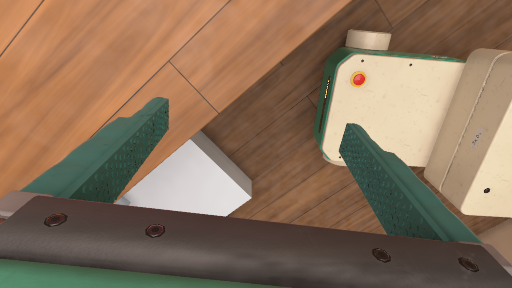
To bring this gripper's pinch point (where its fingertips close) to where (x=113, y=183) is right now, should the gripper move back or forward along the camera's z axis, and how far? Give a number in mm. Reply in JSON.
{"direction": "back", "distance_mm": 84}

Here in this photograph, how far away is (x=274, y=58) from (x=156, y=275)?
0.912 feet

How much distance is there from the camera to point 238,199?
1.124 metres

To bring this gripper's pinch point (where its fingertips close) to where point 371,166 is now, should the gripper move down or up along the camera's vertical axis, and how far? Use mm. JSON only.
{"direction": "down", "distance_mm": 26}

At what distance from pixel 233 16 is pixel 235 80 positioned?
6.5 centimetres

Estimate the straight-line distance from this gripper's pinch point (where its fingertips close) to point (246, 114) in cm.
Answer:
90.9

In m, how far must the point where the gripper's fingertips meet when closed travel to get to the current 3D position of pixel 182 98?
0.149

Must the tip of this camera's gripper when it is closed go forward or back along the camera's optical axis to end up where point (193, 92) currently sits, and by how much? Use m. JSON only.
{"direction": "forward", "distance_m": 0.113}

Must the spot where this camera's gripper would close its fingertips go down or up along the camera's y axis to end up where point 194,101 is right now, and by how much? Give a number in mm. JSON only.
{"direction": "up", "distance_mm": 36}

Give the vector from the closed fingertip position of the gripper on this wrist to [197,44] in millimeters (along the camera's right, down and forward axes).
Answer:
(-63, -92, 91)

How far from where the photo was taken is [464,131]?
0.808m

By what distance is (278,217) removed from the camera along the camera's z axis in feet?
4.357

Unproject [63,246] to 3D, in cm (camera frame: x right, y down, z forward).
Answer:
(-4.3, 2.3, 6.2)

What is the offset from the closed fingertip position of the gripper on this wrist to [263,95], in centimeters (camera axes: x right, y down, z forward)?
(2.8, -17.3, 87.1)

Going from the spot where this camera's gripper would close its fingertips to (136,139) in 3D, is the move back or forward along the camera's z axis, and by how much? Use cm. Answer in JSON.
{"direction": "back", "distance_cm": 6.3}

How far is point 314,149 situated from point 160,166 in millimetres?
620

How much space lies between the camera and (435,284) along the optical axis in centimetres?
6.7

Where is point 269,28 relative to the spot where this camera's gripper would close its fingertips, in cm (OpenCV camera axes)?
(1.3, -10.7, 8.6)

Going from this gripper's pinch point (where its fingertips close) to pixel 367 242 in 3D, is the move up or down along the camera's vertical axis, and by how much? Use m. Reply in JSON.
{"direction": "down", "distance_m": 0.040}

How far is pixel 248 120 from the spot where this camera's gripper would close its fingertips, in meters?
0.917
